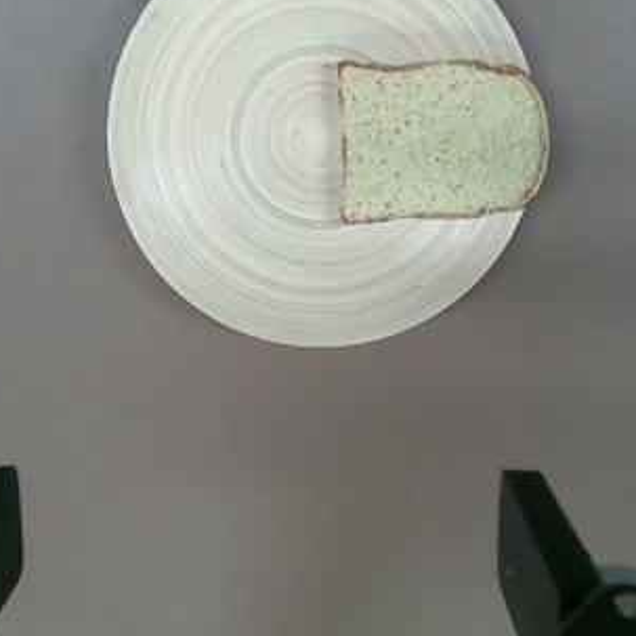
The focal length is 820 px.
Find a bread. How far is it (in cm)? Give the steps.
Position in the image: (441, 137)
Endpoints: (344, 142), (547, 139)
Size in the image = sqrt((547 - 344)^2 + (142 - 139)^2) = 203 px
Physical size: about 14.0 cm
Distance = focal length * physical size / size in the image = 820 * 14.0 / 203 = 56.6 cm
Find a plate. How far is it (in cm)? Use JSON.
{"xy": [223, 108], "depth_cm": 58.9}
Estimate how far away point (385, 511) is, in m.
0.66
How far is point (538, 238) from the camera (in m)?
0.62
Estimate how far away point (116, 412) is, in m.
0.64
